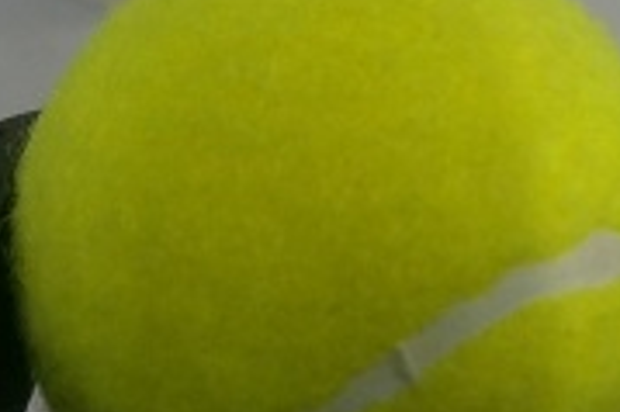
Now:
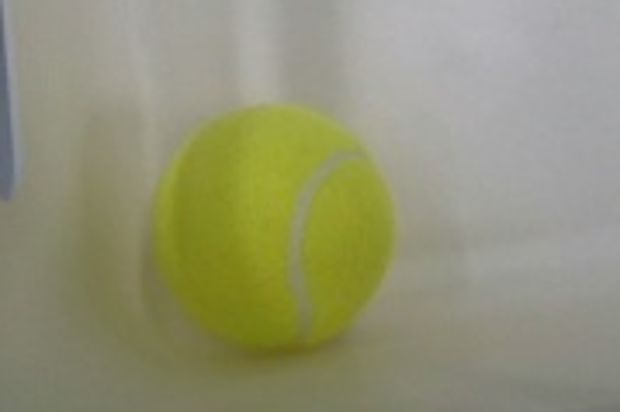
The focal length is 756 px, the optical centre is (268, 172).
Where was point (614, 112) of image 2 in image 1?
out of view
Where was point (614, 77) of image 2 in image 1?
out of view
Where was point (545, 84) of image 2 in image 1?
out of view
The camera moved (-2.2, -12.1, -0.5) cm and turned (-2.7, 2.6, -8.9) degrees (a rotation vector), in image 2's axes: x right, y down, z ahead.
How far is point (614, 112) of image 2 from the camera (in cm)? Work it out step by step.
Same point in image 1: out of view, so can't triangulate
Estimated depth ≈ 24.7 cm
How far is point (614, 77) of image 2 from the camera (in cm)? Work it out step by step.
Same point in image 1: out of view, so can't triangulate
Estimated depth ≈ 24.9 cm
